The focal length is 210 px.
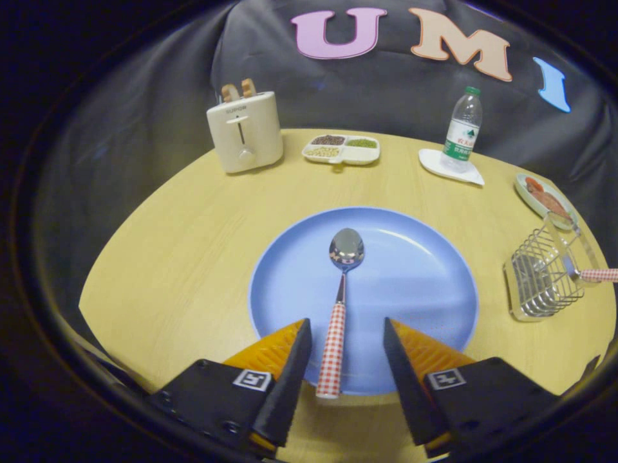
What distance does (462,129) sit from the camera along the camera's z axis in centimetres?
27.2

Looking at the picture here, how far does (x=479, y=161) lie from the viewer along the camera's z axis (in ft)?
1.277

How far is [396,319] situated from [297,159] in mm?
377

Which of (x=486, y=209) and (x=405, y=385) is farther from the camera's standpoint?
(x=486, y=209)

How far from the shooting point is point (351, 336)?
15.4 cm

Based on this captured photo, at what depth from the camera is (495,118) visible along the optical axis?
346 mm

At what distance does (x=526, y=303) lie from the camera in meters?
0.112

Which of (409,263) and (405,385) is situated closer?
(405,385)

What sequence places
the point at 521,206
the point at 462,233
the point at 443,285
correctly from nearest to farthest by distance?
1. the point at 443,285
2. the point at 462,233
3. the point at 521,206

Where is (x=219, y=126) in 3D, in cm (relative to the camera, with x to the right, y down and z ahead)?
(-17.3, -21.3, 30.9)

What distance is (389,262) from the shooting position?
0.671 ft

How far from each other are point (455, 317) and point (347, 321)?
98mm

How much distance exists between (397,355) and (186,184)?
498 millimetres

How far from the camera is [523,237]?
0.206 m

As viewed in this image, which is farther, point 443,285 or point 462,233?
point 462,233

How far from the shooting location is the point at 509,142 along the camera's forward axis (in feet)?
1.216

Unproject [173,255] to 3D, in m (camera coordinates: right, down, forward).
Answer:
(-0.206, 0.037, 0.265)

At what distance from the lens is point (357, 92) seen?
482mm

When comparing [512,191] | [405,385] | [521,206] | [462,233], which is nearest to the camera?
[405,385]

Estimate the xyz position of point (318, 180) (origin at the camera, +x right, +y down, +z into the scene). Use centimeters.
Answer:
(1.4, -9.9, 34.6)

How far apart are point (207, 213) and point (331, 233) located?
21.4cm

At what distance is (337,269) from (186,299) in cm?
18.7

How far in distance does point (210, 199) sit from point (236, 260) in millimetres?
174
